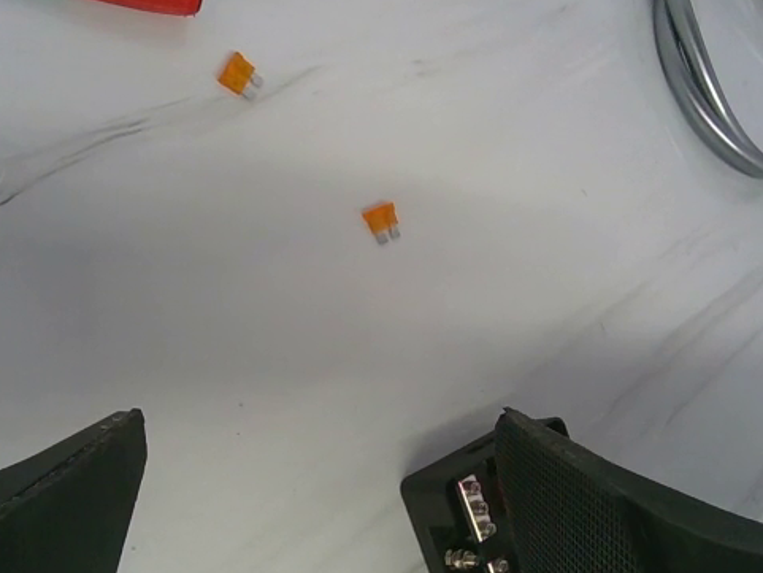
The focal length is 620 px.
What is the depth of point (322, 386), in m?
0.289
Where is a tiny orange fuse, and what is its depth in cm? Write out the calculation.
Pixel: (240, 78)
Opposite edges: (226, 65), (259, 87)
Size in pixels = √((259 − 226)² + (87 − 65)²) = 40 px
True size ≈ 1.8 cm
Depth = focal length × true size / size in pixels = 620 × 1.8 / 40 = 27.9 cm
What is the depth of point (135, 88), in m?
0.271
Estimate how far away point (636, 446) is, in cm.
38.9
